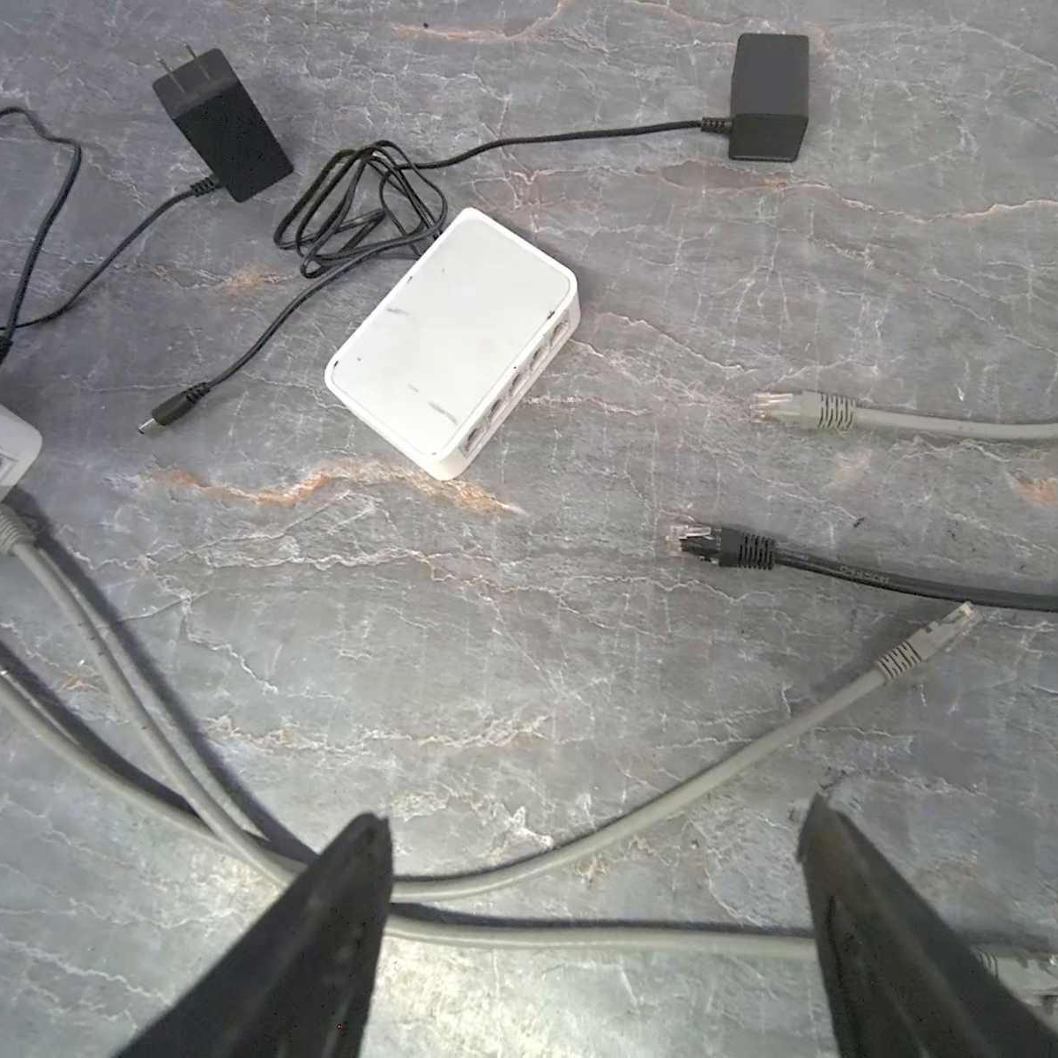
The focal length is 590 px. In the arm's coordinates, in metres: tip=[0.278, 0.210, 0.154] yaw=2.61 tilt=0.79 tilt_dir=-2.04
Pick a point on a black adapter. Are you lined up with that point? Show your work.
Black adapter: at (204, 97)
Spot straight below the gripper: (615, 772)
Offset right in the picture ≈ -0.181 m
Offset up in the picture ≈ 0.269 m
Picture right, in the arm's axes = (cos(yaw), sin(yaw)) = (cos(2.61), sin(2.61)) = (-0.862, 0.507)
Picture up, in the arm's axes = (-sin(yaw), cos(yaw)) = (-0.507, -0.862)
Move = offset right · picture right + offset up · picture up = -0.181 · (-0.862, 0.507) + 0.269 · (-0.507, -0.862) = (0.020, -0.324) m
Goal = tip + move = (0.278, 0.210) + (0.020, -0.324) = (0.298, -0.114) m
Distance to move = √(0.020² + (-0.324)²) = 0.325 m
Lined up (within 0.02 m)? 0.325 ≥ 0.02, so no
